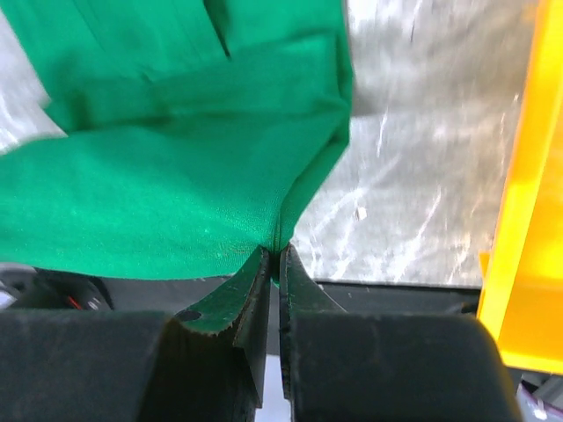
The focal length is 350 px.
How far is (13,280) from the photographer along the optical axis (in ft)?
1.601

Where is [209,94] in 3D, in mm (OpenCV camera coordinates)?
(-51, -74, 223)

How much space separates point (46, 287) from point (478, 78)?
1.749ft

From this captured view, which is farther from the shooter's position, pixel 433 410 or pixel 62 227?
pixel 62 227

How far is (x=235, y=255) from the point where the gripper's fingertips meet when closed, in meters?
0.018

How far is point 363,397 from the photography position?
2.9cm

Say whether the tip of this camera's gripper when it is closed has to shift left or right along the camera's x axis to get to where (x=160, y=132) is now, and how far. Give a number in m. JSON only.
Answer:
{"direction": "left", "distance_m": 0.081}

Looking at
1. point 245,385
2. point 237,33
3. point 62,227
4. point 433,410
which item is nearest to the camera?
point 433,410

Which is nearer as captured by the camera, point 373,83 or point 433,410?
point 433,410

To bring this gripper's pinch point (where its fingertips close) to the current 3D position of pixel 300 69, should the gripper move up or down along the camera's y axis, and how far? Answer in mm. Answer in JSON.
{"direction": "up", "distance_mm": 99}

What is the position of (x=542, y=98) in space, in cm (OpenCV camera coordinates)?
(10.0, -4.4, 13.5)

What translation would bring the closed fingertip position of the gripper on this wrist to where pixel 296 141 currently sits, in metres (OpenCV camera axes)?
(0.010, -0.057, 0.048)

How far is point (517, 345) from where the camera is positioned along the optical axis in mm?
254

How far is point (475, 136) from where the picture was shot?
0.683 feet

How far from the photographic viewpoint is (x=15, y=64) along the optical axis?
283mm

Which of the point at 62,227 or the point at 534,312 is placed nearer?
the point at 62,227

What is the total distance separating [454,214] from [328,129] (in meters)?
0.112

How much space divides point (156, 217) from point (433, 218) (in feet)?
0.611

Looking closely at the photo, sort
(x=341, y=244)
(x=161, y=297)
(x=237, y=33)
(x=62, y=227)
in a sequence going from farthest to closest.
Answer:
(x=161, y=297)
(x=341, y=244)
(x=237, y=33)
(x=62, y=227)

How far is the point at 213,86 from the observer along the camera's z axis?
22.0 cm

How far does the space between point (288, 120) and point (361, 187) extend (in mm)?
78

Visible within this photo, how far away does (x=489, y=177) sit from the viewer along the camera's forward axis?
0.219 metres

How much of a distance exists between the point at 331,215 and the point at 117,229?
156 millimetres

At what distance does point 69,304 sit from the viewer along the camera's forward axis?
0.468 meters

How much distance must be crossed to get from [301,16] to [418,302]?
0.238 meters

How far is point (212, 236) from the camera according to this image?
0.152 meters

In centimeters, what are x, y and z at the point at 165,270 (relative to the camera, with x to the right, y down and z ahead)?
(-5.9, 2.9, 16.6)
